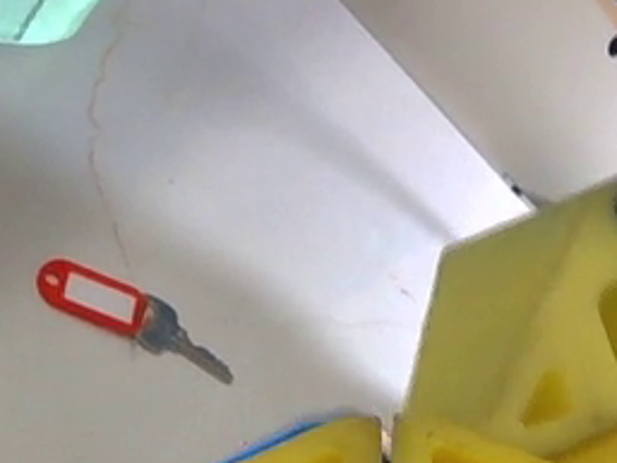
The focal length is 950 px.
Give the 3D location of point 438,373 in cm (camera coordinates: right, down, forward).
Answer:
(1.6, 1.7, 11.4)

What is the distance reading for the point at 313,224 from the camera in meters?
0.508

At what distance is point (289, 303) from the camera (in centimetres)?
46.4

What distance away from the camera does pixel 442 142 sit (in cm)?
64.1

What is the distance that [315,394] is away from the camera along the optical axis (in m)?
0.444

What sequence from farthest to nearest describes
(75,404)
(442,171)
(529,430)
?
(442,171)
(75,404)
(529,430)

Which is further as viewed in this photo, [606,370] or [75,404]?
[75,404]

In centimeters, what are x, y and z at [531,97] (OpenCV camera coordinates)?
(17.5, -10.5, 72.2)

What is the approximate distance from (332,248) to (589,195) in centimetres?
40.3

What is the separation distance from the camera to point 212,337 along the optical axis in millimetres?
423

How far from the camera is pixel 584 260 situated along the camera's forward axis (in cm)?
10.2

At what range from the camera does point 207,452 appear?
390 millimetres

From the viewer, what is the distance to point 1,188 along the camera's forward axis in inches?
15.48

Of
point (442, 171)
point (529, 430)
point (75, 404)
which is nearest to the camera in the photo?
point (529, 430)

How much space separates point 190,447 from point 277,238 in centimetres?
13.0

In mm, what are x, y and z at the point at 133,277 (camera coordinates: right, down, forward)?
(-74, 18, 413)

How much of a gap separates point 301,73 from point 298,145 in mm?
62

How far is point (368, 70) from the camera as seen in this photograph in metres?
0.632

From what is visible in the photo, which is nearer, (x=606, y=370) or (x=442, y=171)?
(x=606, y=370)

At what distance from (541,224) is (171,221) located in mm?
346

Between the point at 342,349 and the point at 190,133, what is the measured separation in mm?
132

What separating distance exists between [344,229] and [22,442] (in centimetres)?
22.6
